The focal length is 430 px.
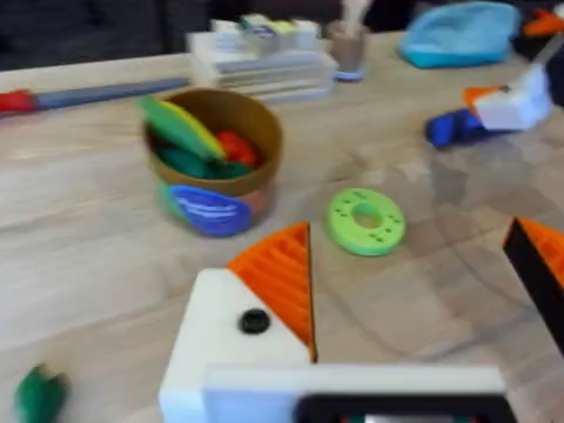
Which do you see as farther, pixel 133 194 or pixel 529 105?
pixel 133 194

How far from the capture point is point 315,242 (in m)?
0.478

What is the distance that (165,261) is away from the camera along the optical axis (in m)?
0.442

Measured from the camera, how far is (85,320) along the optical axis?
39.6 cm

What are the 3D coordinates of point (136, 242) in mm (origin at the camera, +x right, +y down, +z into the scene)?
(-150, 32, 452)

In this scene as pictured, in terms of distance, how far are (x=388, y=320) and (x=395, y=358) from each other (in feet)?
0.129

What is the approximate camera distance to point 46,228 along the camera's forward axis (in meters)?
0.451

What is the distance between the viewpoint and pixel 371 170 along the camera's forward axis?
0.562 meters

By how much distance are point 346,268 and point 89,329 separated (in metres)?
0.254

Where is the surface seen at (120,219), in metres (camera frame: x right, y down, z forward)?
(-0.172, 0.008, 0.468)

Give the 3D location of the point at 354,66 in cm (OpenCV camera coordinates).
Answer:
(11.5, -22.9, 67.3)

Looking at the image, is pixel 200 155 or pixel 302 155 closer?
pixel 200 155

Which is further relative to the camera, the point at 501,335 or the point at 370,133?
the point at 370,133

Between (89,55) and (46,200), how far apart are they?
6.194 ft

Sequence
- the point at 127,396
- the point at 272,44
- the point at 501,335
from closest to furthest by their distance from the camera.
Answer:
the point at 127,396 → the point at 501,335 → the point at 272,44

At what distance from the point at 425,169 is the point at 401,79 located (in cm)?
21.4

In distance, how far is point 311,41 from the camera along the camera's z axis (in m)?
0.622

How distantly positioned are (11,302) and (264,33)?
1.431 ft

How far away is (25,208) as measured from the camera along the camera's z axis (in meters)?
0.463

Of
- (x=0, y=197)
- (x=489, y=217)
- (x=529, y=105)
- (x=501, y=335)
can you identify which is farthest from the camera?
(x=489, y=217)

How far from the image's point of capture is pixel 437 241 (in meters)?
0.499

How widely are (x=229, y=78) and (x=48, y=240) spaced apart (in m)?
0.295

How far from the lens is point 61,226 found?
455 millimetres
